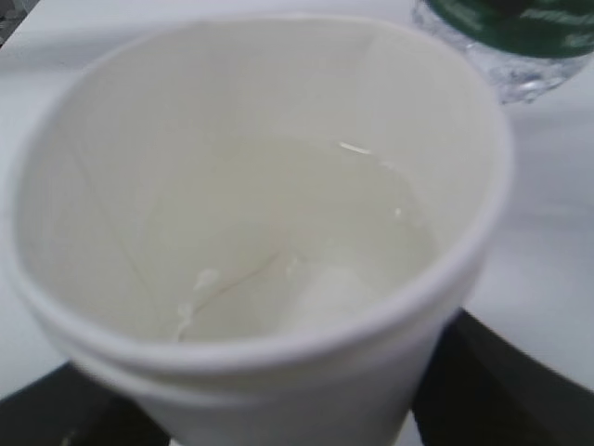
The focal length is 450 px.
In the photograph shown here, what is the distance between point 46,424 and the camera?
0.202 feet

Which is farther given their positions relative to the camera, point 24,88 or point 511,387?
point 24,88

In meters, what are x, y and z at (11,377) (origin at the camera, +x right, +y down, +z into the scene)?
(-0.116, 0.069, 0.185)

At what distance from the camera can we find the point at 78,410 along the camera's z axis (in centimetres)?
6.5

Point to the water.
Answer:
(306, 252)

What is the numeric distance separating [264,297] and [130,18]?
1.546 feet

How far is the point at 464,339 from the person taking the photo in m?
0.084

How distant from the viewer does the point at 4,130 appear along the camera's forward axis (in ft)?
1.112

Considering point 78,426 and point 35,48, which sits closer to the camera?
point 78,426

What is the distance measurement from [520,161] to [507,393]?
22.9 cm

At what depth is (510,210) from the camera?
0.779ft

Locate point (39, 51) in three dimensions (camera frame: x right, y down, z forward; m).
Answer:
(-0.256, -0.153, 0.453)

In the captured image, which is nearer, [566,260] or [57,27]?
[566,260]

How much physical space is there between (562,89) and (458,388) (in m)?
0.312

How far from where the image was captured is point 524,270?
207mm

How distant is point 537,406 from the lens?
64 mm

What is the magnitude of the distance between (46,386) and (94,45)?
459 mm

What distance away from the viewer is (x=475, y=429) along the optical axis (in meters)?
0.071
